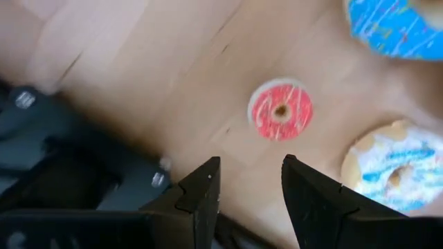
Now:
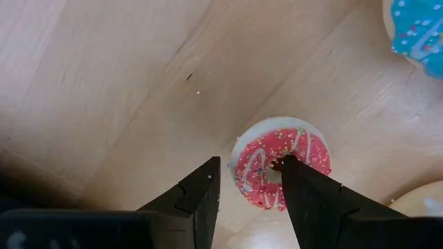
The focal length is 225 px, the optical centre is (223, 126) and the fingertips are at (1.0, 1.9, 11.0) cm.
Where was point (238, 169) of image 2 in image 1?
[254, 110]
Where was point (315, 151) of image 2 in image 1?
[303, 101]
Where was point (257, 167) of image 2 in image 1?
[266, 109]
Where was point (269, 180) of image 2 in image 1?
[273, 119]
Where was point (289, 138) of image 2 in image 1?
[287, 91]
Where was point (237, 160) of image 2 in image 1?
[253, 104]
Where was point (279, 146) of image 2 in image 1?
[280, 96]
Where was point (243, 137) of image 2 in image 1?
[259, 88]
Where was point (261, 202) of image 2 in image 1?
[268, 134]
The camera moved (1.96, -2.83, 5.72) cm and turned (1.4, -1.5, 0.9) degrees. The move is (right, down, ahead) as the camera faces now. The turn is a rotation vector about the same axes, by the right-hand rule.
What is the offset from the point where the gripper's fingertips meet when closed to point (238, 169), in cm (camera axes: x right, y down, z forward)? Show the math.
In image 1: (254, 110)
Lens distortion: small
Without the rotation = (254, 110) rotated by (-1.4, 1.5, -0.9) degrees = (260, 115)
Parallax in y = 115 - 169 = -54 px
Pixels from centre = 115 - 126 = -11 px
Depth = (focal length · move down - pixels from centre · move ahead) / parallax = (225 · (-2.83) - (-11) · 5.72) / (-54) = (-636.75 - (-62.92)) / (-54) = -573.83 / (-54) = 10.6 cm
Right of the camera = (x - centre x) · depth / focal length = (238 - 223) · 10.6 / 225 = 0.7 cm
Down from the camera = (y - centre y) · depth / focal length = (169 - 126) · 10.6 / 225 = 2.0 cm
Offset = (right, down, depth) - fingertips = (0.7, 2.0, 10.6) - (1.0, 1.9, 11.0) = (-0.3, 0.1, -0.4) cm
Between the fingers? yes
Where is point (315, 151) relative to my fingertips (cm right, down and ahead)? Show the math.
In image 1: (303, 101)
Lens distortion: small
Without the rotation = (303, 101) rotated by (-1.4, 1.5, -0.9) degrees = (309, 105)
Parallax in y = 105 - 151 = -46 px
Pixels from centre = 105 - 126 = -21 px
Depth = (focal length · move down - pixels from centre · move ahead) / parallax = (225 · (-2.83) - (-21) · 5.72) / (-46) = (-636.75 - (-120.12)) / (-46) = -516.63 / (-46) = 11.2 cm
Right of the camera = (x - centre x) · depth / focal length = (315 - 223) · 11.2 / 225 = 4.6 cm
Down from the camera = (y - centre y) · depth / focal length = (151 - 126) · 11.2 / 225 = 1.2 cm
Offset = (right, down, depth) - fingertips = (4.6, 1.2, 11.2) - (1.0, 1.9, 11.0) = (3.6, -0.7, 0.2) cm
Between the fingers? maybe
